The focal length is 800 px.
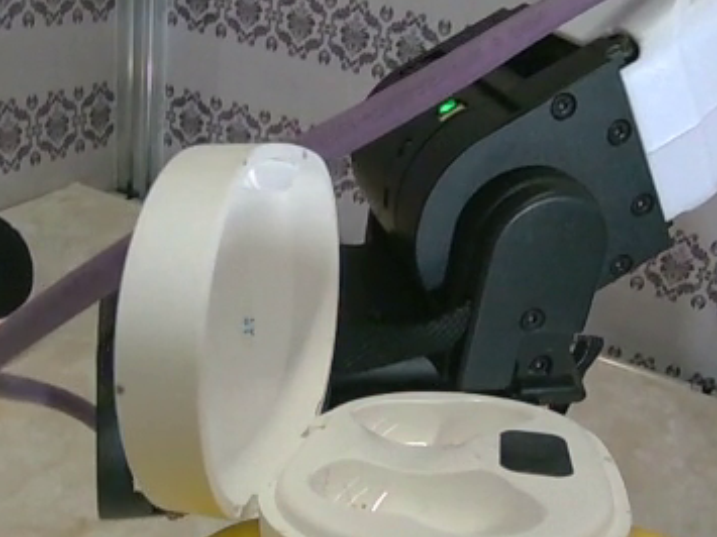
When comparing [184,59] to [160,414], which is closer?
[160,414]

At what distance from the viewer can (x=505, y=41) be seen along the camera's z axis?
192mm

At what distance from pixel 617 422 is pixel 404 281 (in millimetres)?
441

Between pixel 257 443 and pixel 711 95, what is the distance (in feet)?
0.530

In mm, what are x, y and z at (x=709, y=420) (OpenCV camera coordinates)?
(286, 124, 620)

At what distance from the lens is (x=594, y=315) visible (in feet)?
2.531

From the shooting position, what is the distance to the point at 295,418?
97 mm

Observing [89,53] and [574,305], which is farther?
[89,53]

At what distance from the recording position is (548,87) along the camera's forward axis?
0.607 ft

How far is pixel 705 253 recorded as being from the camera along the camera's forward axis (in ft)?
2.309

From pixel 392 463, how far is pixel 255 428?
0.016m

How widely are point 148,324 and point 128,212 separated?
789mm

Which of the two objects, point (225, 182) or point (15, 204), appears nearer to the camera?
point (225, 182)

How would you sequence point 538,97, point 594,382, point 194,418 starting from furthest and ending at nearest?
point 594,382, point 538,97, point 194,418

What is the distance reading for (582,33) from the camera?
200 millimetres

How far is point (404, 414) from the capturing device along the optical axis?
3.88 inches

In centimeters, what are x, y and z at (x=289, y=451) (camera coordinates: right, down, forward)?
(-0.8, 2.1, 9.1)

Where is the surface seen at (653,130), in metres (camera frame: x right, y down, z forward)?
(0.073, -0.034, 0.193)

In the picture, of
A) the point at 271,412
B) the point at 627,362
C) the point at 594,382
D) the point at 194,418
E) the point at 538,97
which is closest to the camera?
the point at 194,418

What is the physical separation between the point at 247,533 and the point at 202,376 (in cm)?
2.3

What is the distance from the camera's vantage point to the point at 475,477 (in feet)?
0.263

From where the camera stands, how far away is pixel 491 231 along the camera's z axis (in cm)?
18.0
